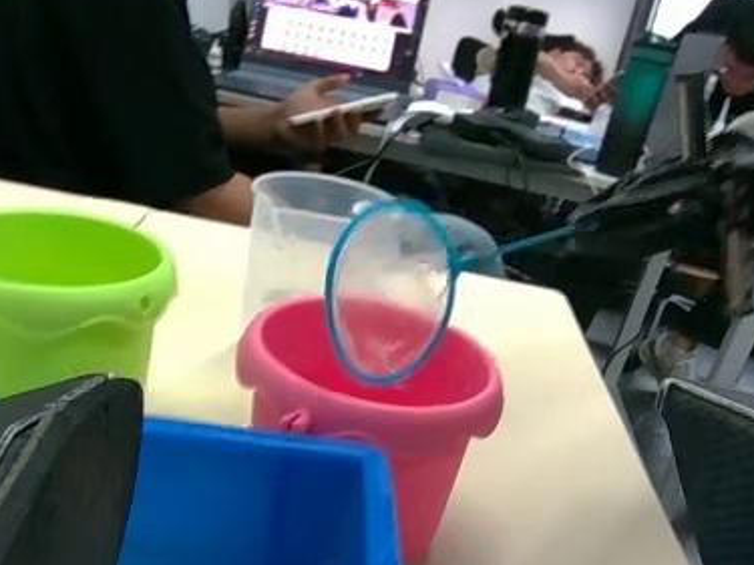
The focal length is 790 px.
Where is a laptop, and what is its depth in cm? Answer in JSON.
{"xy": [322, 27], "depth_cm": 144.8}
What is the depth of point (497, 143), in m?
1.20
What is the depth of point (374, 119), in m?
1.25
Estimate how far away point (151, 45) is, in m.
0.86
